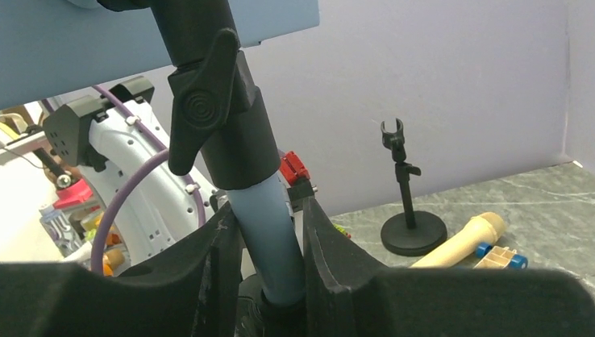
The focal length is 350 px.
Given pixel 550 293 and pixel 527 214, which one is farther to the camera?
pixel 527 214

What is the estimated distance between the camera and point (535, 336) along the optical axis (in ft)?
0.098

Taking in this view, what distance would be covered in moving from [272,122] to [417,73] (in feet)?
1.007

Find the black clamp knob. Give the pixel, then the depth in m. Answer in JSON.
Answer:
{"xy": [201, 105], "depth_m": 0.096}

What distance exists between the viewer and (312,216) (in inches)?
4.50

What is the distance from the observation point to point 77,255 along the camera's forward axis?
0.913m

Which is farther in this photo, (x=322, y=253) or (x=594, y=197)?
(x=594, y=197)

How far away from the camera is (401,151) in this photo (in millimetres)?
575

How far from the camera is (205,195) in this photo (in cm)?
36.1

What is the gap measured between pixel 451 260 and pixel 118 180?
18.87 inches

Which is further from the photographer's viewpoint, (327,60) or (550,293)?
(327,60)

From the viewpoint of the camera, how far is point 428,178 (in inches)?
30.77

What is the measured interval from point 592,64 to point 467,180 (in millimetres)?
299

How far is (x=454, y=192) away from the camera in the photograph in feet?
2.395

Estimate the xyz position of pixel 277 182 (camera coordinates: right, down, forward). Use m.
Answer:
(-0.007, 0.005, 0.121)

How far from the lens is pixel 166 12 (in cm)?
9.5

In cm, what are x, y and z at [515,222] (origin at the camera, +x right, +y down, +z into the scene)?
(36.9, 9.1, 60.1)

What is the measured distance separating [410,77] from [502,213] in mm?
301
